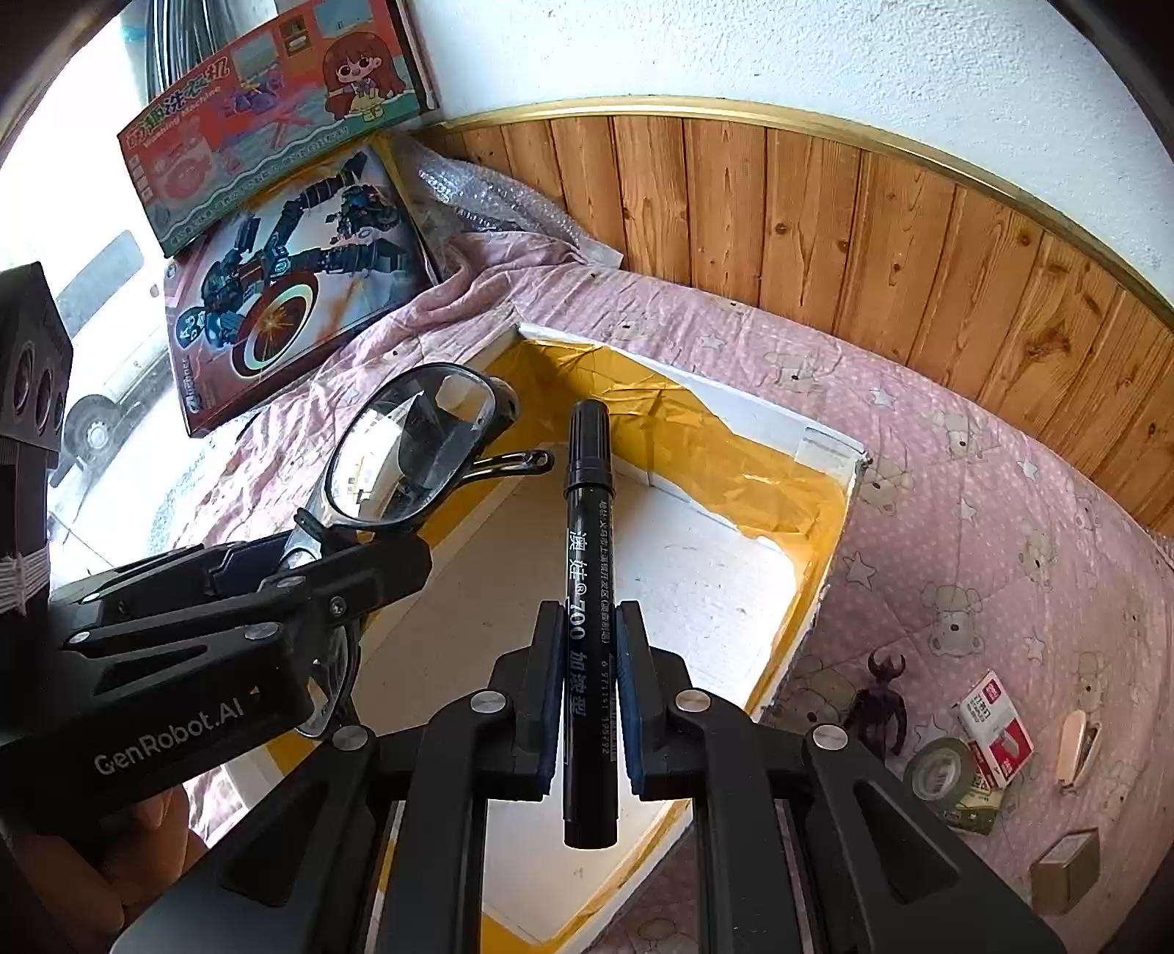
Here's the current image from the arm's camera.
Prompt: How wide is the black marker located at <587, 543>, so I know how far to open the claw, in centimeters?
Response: 1.3 centimeters

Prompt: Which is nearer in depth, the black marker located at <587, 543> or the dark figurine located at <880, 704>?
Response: the black marker

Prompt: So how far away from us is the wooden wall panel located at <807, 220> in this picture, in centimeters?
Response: 34.0 centimeters

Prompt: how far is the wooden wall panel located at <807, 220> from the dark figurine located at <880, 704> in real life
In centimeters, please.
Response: 41.7 centimeters

